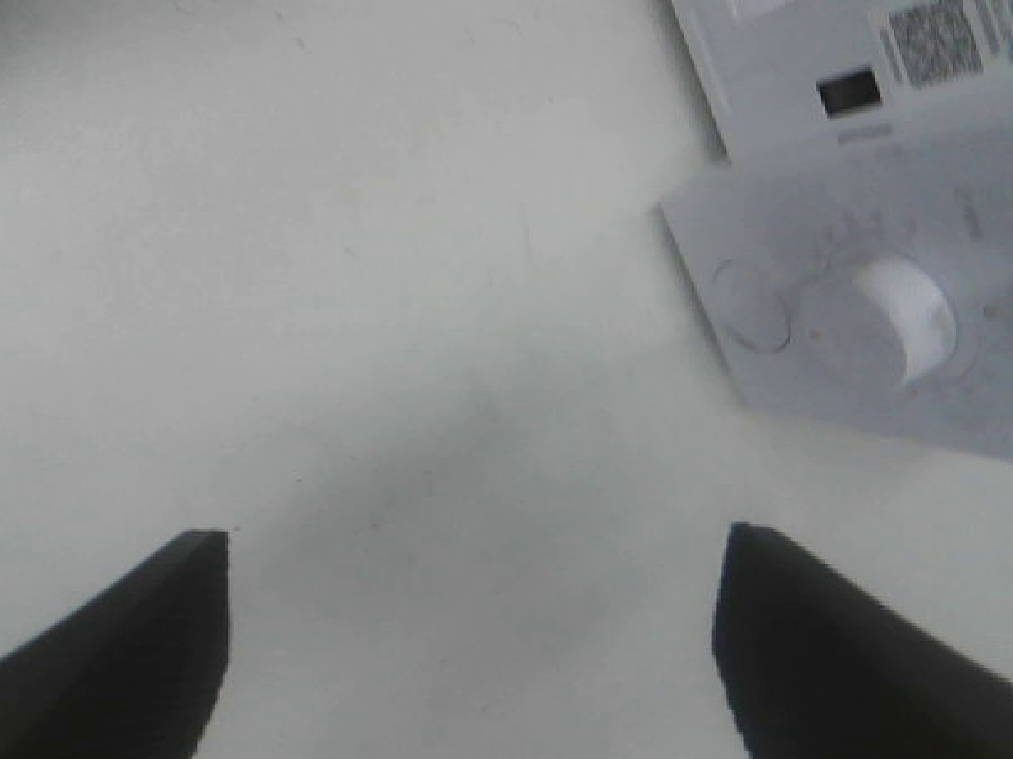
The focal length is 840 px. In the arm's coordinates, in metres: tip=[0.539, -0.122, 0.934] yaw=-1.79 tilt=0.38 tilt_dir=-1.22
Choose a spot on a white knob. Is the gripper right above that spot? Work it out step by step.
White knob: at (904, 321)
Going straight down, the gripper lands at: (297, 377)
Offset right in the picture: about 0.136 m
Offset up in the picture: about 0.028 m
Picture right, in the arm's axes = (cos(yaw), sin(yaw)) = (cos(-1.79), sin(-1.79)) = (-0.217, -0.976)
Picture up, in the arm's axes = (-sin(yaw), cos(yaw)) = (0.976, -0.217)
Move = offset right * picture right + offset up * picture up = 0.136 * (-0.217, -0.976) + 0.028 * (0.976, -0.217) = (-0.002, -0.139) m
Goal = tip + move = (0.539, -0.122) + (-0.002, -0.139) = (0.537, -0.261) m
Length of the move = sqrt((-0.002)^2 + (-0.139)^2) = 0.139 m
Lined up (within 0.02 m)? 0.139 >= 0.02, so no
